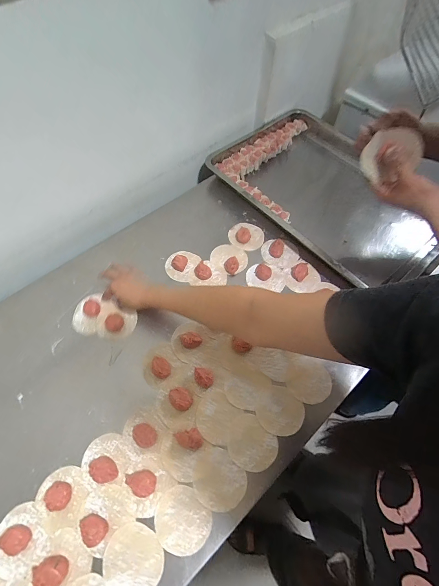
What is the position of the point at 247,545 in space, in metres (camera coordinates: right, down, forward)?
(0.096, 0.865, 0.972)

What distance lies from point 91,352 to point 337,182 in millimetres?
909

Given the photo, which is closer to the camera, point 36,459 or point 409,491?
point 409,491

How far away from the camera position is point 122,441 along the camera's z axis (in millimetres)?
476

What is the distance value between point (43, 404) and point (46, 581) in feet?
0.792

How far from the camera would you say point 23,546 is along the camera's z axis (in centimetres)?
39.7

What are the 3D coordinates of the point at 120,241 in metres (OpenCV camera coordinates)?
(-0.231, -0.121, 0.662)

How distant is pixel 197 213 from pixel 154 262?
0.171 metres

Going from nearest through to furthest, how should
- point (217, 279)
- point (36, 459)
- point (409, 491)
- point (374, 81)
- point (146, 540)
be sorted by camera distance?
point (409, 491) < point (146, 540) < point (36, 459) < point (217, 279) < point (374, 81)

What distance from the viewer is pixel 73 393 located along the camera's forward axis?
516 mm

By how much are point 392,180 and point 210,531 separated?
61.1 centimetres

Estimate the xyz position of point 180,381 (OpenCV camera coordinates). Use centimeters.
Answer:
(-7.1, 16.3, 52.3)

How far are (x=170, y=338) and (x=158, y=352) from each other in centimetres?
3.7

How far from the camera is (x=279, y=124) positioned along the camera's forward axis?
846 millimetres

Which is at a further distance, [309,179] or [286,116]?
[309,179]

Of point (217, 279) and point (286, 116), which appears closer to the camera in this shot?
point (217, 279)

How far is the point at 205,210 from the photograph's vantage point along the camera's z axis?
0.728 metres

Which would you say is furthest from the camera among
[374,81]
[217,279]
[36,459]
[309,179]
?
[309,179]

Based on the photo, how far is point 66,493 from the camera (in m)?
0.432

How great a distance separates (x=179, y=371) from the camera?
20.96 inches

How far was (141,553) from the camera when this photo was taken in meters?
0.406

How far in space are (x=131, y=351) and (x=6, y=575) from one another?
34.2cm

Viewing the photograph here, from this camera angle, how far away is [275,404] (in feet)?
1.659
